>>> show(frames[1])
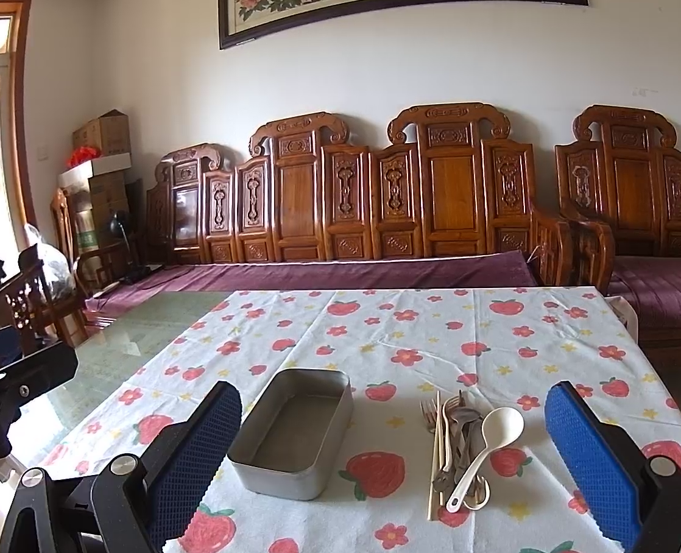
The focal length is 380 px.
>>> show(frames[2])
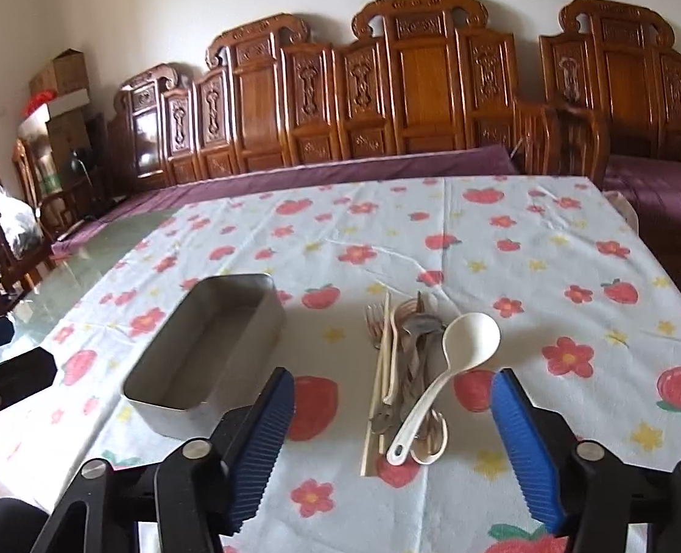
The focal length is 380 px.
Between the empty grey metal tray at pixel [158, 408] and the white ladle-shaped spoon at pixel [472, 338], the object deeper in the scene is the white ladle-shaped spoon.
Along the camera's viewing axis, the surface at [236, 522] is 6.5 cm out.
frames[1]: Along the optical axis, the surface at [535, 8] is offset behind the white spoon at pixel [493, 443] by 72.8 cm.
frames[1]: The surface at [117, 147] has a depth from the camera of 196.5 cm.
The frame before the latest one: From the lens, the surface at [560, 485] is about 32.9 cm away.
